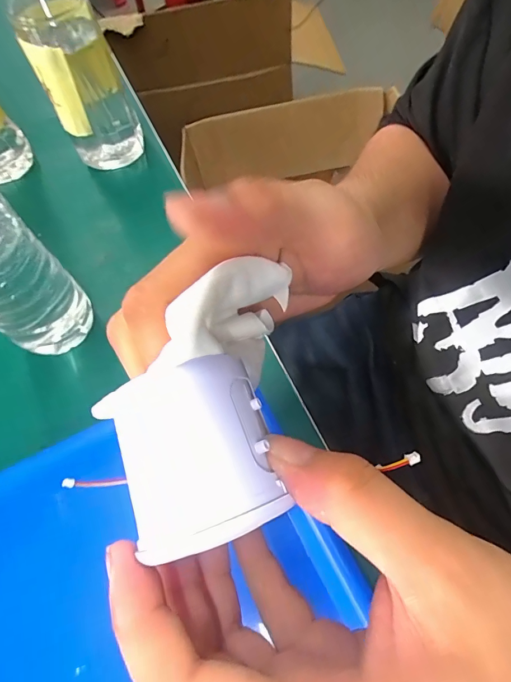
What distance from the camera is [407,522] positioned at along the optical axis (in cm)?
11.8

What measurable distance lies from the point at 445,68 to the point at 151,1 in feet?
5.650

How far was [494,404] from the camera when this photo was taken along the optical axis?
26.5 centimetres

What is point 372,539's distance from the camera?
0.378ft

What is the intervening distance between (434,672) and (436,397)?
0.213m

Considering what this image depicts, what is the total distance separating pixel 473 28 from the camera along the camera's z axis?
0.236 m

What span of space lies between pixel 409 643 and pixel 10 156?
1.678ft

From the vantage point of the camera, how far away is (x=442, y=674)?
101 mm

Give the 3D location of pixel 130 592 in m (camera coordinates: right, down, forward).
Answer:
(-0.037, 0.074, 0.122)

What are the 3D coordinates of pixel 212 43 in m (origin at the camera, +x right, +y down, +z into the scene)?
(-0.097, -0.691, 0.935)

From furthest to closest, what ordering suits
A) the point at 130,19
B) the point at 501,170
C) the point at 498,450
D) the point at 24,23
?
the point at 130,19
the point at 24,23
the point at 498,450
the point at 501,170

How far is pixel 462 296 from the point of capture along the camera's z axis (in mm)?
286

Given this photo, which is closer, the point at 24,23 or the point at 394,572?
the point at 394,572

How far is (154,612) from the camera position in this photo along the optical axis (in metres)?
0.119

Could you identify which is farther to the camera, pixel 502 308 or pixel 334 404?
pixel 334 404

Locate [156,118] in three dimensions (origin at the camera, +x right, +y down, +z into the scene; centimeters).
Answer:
(-25.8, -58.9, 107.3)

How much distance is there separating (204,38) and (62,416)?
0.946 metres

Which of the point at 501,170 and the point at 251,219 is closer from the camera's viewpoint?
the point at 251,219

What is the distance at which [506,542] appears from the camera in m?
0.263

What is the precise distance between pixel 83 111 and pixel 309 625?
44.0 centimetres

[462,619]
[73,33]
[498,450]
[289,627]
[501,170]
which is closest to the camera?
[462,619]

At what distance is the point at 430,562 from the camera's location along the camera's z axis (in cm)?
11.1
